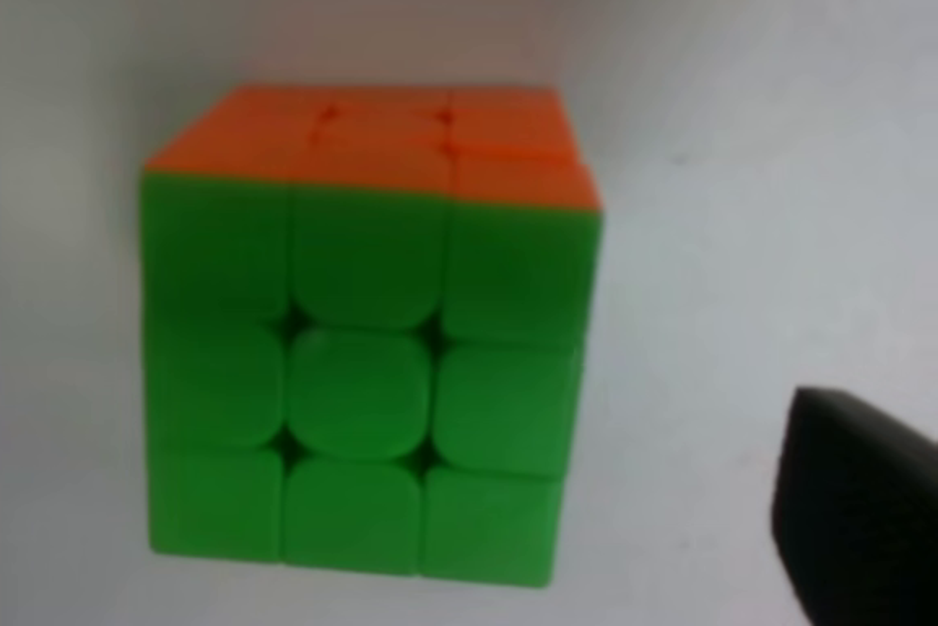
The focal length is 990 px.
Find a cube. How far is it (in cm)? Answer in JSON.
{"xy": [373, 256], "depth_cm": 12.2}
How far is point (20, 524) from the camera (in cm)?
21.3
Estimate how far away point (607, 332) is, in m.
0.189
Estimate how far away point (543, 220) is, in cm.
11.8
